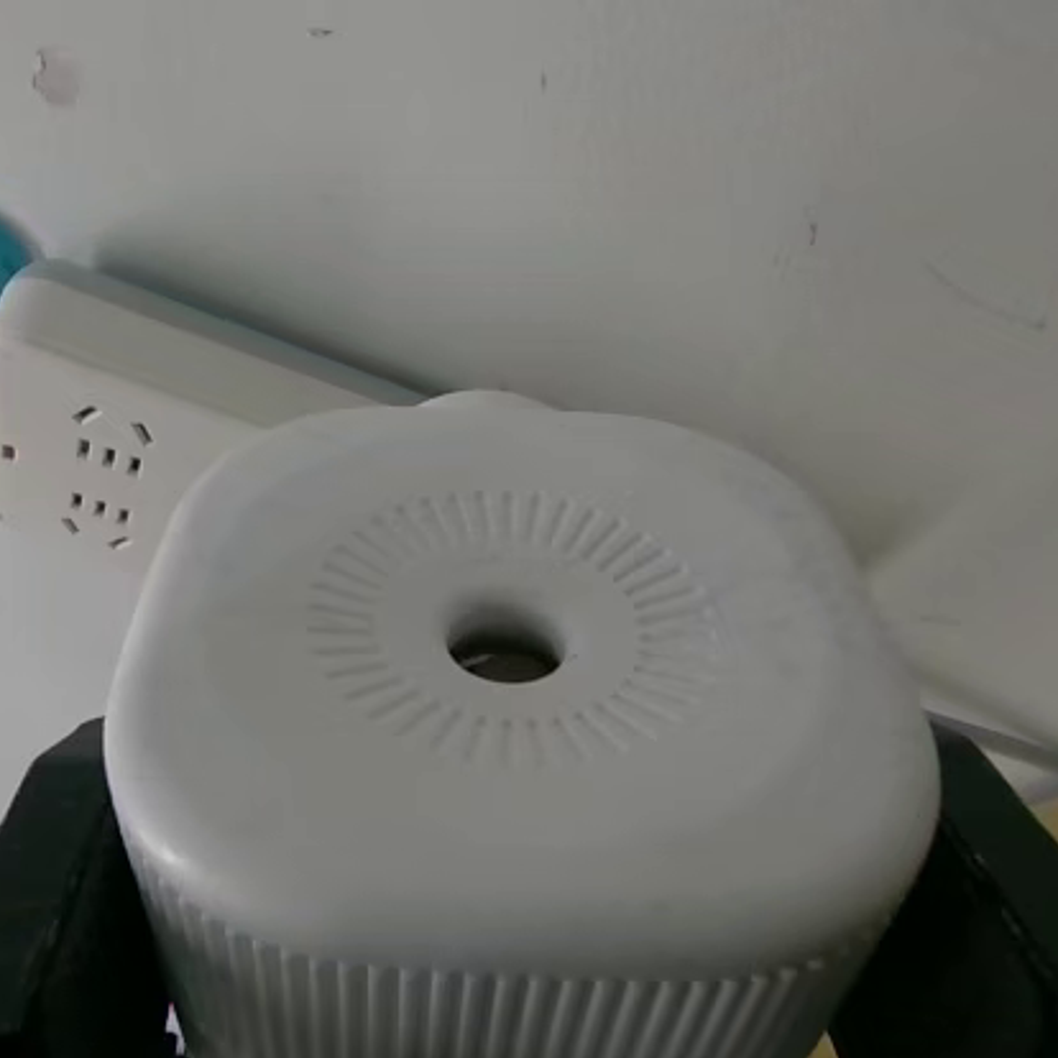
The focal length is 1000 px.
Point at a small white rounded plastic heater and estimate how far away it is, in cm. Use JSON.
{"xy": [522, 752], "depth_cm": 6.5}
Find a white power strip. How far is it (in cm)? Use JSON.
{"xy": [118, 389], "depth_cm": 21.9}
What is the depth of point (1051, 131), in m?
0.162
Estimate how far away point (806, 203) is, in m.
0.183
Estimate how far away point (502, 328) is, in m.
0.222
